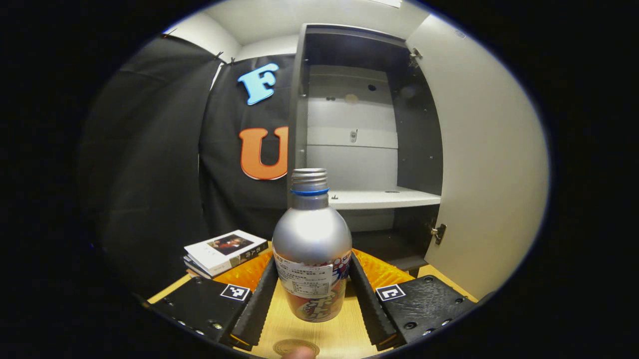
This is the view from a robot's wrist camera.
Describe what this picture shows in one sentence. A silver metal bottle is between the black jaws of a gripper above a wooden surface, with an open cabinet, a black cloth with colourful letters and some books behind it.
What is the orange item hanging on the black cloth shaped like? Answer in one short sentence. It is shaped like the letter U.
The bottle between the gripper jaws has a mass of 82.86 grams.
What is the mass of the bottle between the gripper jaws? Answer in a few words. 82.86 grams
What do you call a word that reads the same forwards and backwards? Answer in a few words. A palindrome
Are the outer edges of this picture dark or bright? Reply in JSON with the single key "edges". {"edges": "dark"}
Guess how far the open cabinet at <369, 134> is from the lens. 20.9 inches, roughly.
